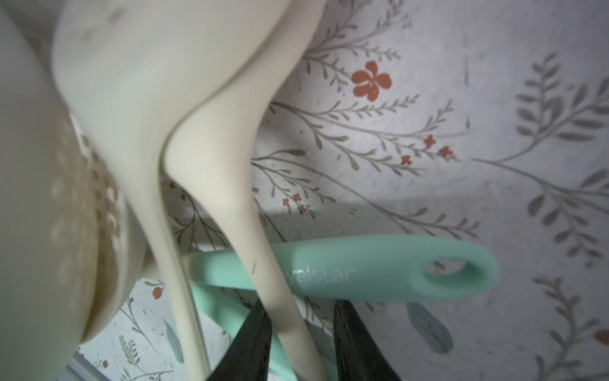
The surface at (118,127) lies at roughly 5 cm from the camera.
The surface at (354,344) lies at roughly 7 cm from the camera.
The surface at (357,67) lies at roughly 9 cm from the camera.
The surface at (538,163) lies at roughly 7 cm from the camera.
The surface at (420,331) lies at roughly 9 cm from the camera.
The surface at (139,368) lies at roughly 16 cm from the camera.
